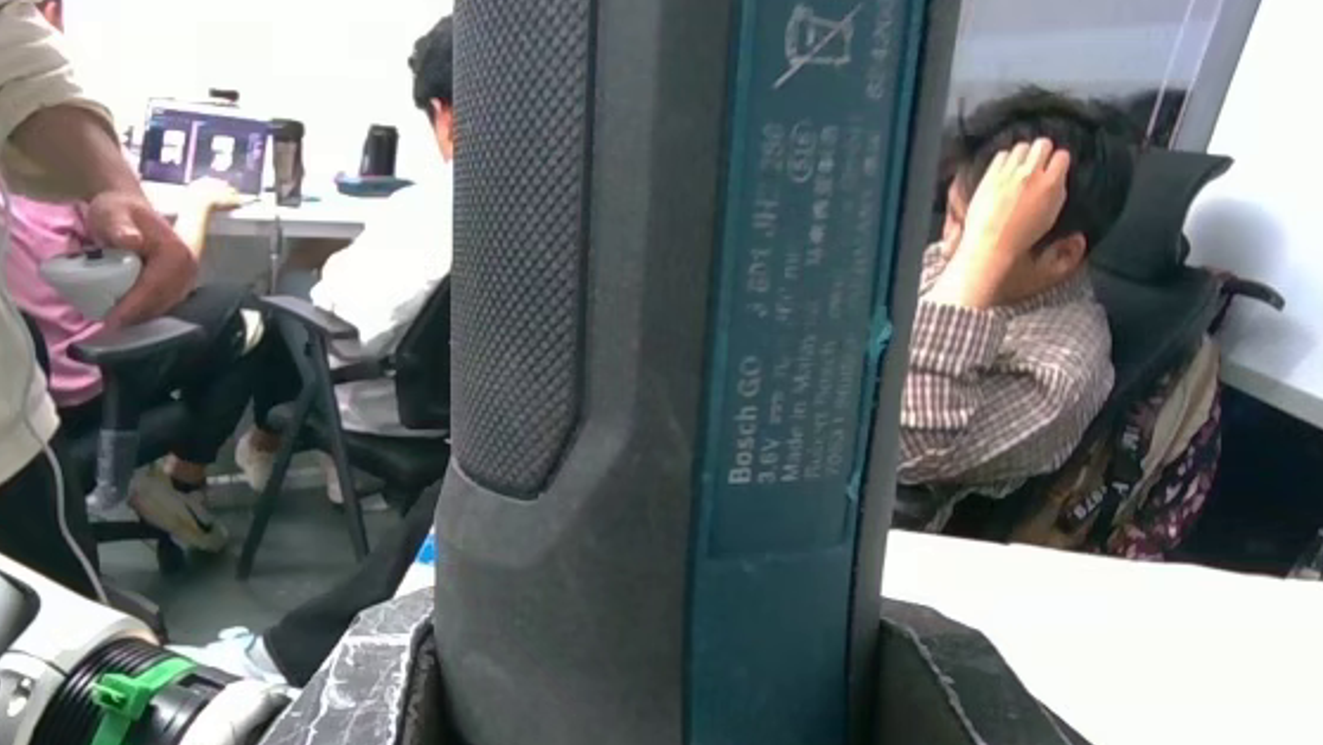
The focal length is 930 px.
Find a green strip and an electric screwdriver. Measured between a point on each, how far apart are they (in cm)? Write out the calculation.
Green strip: at (119, 693), depth ≈ 23.4 cm
Electric screwdriver: at (700, 129), depth ≈ 5.7 cm
Offset in the image plane ≈ 14.3 cm
Depth offset = 23.4 - 5.7 = 17.7 cm
Distance = √(offset in the image plane² + depth offset²) = √(14.3² + 17.7²) = 22.8 cm
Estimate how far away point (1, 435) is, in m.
0.66
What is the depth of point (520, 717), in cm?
7.2
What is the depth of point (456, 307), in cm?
7.0
